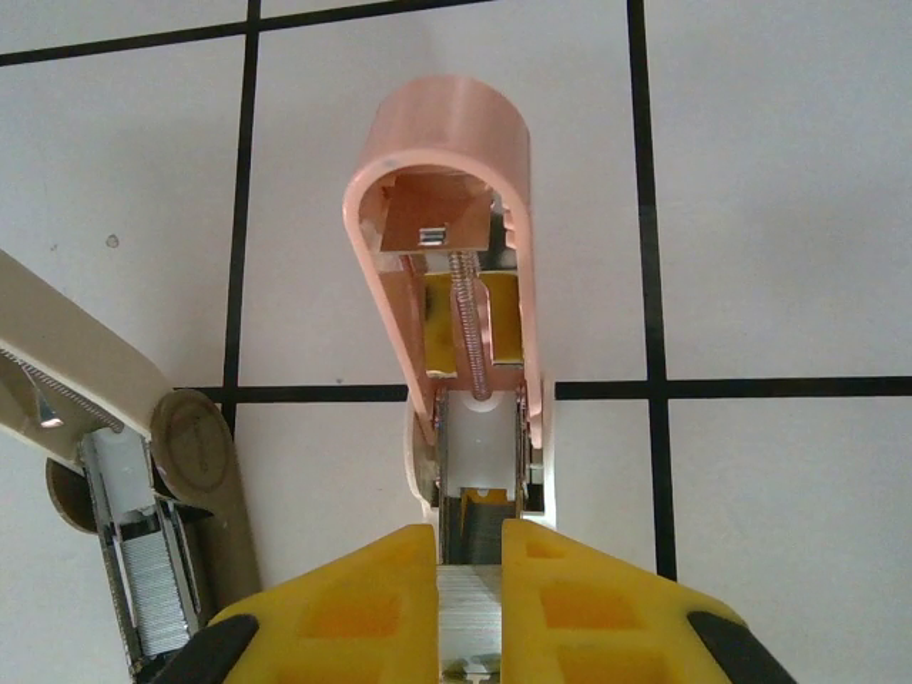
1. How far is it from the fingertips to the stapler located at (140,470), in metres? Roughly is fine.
Around 0.07 metres to the stapler located at (140,470).
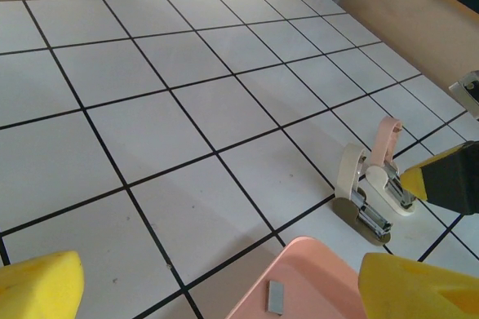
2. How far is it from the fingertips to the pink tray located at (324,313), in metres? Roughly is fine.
Around 0.21 metres to the pink tray located at (324,313).
